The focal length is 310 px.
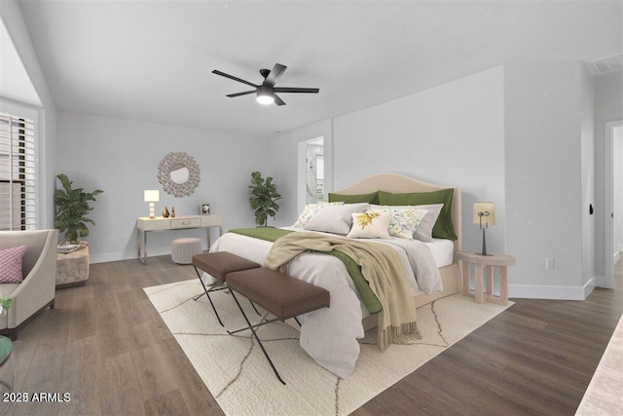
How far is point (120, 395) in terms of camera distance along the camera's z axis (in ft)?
5.80

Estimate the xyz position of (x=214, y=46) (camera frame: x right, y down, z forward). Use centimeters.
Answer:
(-90, -150, 290)

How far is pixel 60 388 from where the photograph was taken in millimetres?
1830

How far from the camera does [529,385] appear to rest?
1.85 m

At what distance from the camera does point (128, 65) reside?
10.8 ft

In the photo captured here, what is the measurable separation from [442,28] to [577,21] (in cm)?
108

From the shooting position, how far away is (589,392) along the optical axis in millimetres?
589

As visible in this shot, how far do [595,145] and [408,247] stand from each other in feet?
9.37

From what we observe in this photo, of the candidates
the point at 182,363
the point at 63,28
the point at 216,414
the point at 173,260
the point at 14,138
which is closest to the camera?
the point at 216,414

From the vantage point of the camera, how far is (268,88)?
3.23 metres

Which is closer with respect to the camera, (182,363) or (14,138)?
(182,363)

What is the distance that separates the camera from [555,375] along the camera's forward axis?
1942 millimetres

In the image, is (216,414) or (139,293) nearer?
(216,414)

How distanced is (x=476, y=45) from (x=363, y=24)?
1.18 metres

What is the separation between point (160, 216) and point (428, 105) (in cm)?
492

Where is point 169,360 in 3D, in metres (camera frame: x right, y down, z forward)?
(-0.96, 1.04, 2.13)

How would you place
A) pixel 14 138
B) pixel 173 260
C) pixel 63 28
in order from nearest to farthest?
pixel 63 28 → pixel 14 138 → pixel 173 260

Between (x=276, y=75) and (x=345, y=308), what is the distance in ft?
7.32

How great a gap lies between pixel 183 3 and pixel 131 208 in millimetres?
4352

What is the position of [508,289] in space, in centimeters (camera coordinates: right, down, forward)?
(213, 89, 338)

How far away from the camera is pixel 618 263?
4.82m

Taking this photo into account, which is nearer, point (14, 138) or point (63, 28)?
point (63, 28)

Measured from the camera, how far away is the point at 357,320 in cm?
207
